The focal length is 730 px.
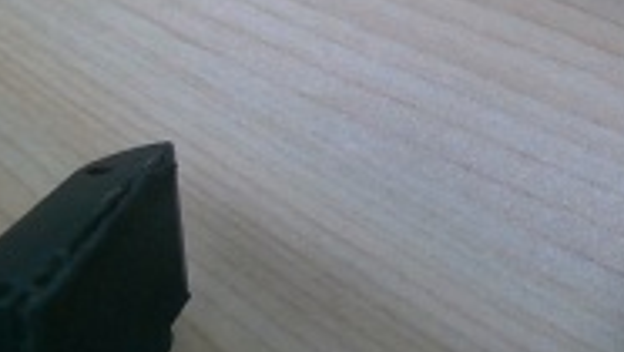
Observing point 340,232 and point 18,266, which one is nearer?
point 18,266

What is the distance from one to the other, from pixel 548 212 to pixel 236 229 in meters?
0.051

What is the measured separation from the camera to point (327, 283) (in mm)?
117

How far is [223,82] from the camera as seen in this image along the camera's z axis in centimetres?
13.6

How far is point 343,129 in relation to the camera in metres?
0.129

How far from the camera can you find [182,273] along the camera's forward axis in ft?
0.346

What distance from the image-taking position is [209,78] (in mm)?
137

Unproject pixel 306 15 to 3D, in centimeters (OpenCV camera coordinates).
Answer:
(-0.1, -3.1, 14.1)

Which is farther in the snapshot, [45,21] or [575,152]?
[45,21]

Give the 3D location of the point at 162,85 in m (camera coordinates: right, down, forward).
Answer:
(-0.027, -0.017, 0.137)

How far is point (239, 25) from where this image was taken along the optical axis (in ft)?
0.464

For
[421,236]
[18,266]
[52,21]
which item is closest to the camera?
[18,266]

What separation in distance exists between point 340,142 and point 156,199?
47 mm

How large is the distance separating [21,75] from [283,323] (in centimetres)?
6.9

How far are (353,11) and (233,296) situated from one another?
59mm

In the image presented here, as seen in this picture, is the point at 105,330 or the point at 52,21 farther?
the point at 52,21

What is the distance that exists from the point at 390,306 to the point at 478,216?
0.021 meters

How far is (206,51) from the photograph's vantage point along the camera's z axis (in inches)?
5.49

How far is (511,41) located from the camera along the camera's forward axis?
0.435ft

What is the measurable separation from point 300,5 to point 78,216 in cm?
7.8

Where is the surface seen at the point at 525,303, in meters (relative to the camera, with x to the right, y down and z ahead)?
(0.033, 0.020, 0.112)

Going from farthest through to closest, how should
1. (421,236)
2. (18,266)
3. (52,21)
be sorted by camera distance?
(52,21) > (421,236) > (18,266)

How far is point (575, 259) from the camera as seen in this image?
0.114 metres
